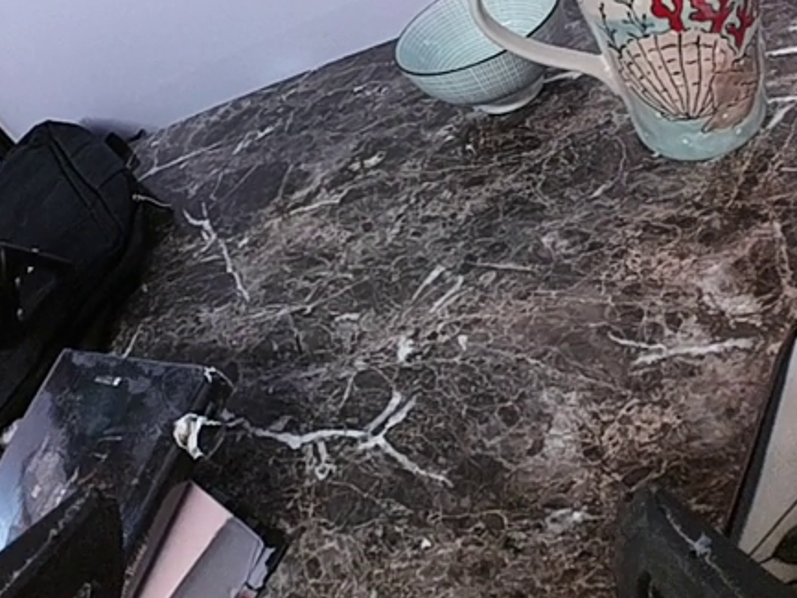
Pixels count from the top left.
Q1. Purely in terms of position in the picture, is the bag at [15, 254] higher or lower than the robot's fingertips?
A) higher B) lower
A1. A) higher

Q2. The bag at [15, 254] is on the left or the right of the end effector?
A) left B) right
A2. A) left

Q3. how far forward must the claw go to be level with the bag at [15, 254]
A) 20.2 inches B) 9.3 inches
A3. B) 9.3 inches

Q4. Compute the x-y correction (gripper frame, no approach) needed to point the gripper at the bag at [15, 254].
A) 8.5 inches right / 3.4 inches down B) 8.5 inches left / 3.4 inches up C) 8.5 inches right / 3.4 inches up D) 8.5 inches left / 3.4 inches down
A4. D) 8.5 inches left / 3.4 inches down

